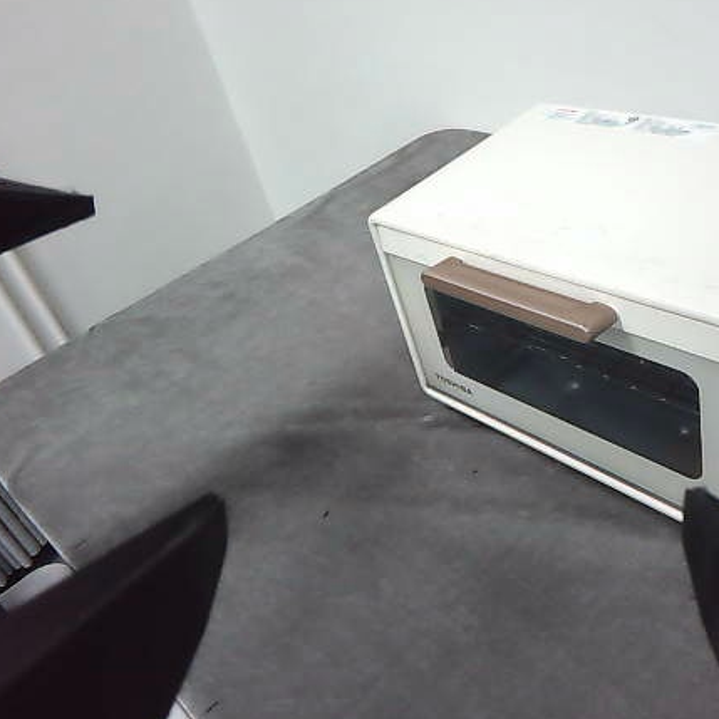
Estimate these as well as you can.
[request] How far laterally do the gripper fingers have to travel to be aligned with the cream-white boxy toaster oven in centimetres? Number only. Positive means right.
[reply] 11.7
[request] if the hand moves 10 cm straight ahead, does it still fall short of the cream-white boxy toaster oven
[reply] Yes
